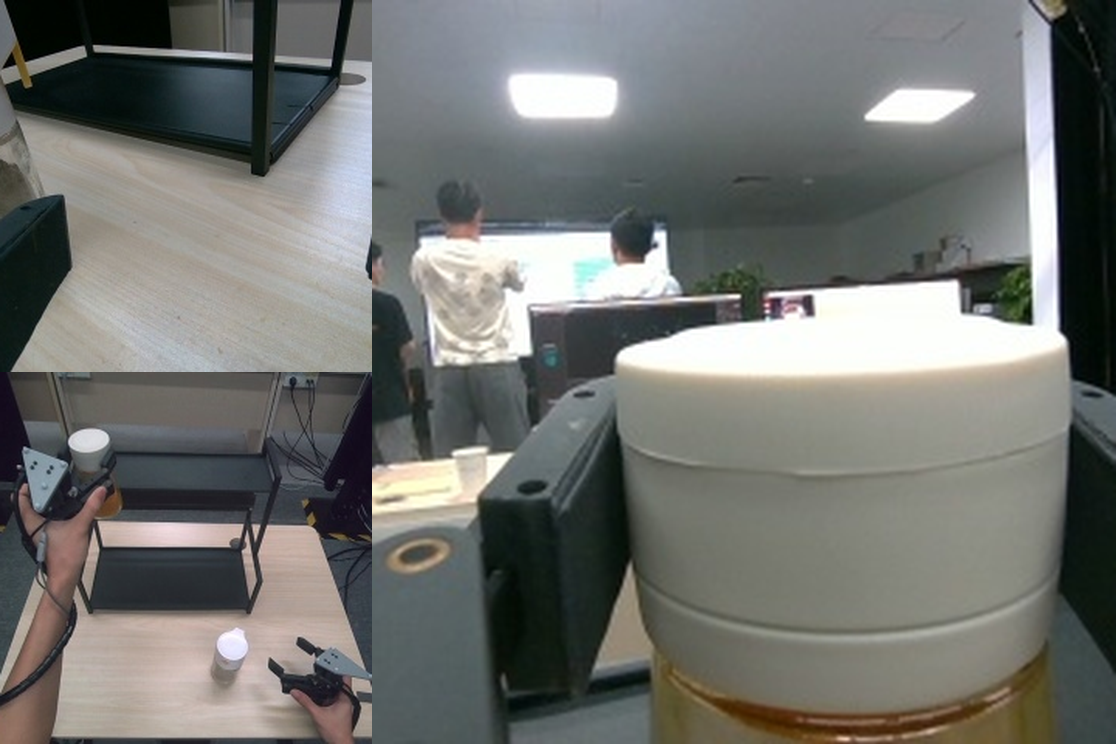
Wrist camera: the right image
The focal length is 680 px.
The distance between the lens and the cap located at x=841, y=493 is 0.064 metres.
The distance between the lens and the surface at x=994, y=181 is 5.293 metres.
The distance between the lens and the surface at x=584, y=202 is 5.548 metres.
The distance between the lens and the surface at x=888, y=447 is 0.064 metres.
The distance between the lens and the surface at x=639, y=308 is 1.757 metres.
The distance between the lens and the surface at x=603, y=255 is 5.211 metres.
